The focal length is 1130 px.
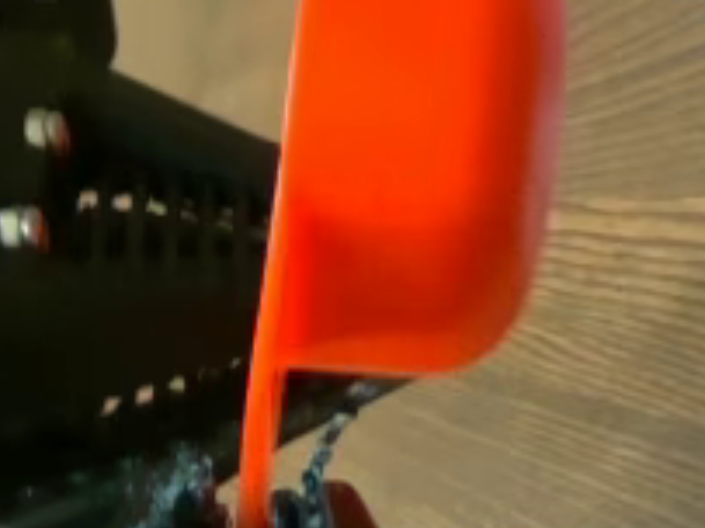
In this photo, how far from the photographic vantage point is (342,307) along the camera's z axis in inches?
4.56

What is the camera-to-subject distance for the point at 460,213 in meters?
0.12

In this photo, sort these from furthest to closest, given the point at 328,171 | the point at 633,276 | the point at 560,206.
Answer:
the point at 560,206, the point at 633,276, the point at 328,171

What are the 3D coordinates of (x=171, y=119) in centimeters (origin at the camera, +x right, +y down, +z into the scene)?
(-2.6, -2.1, 16.1)

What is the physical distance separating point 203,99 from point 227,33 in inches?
2.27

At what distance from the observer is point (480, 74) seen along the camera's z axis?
4.63 inches

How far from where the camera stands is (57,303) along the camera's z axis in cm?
12.8

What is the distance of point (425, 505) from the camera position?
1.652 ft

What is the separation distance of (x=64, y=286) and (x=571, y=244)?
332 millimetres

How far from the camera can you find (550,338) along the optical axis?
0.44 metres

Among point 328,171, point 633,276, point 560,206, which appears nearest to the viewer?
point 328,171

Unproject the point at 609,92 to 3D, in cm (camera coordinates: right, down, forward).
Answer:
(9.8, -6.7, 43.4)

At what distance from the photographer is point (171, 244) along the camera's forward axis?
149mm

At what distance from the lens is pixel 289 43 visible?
2.419 feet

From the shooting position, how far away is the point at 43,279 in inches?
5.10

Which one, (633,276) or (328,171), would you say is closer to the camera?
(328,171)

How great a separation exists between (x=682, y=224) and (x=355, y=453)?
0.23 m

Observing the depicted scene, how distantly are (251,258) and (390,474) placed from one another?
400mm

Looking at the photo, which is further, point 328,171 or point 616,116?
point 616,116

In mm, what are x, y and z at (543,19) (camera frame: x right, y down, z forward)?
(21, -27, 122)

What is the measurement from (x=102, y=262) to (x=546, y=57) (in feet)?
0.19

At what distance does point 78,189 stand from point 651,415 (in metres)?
0.28
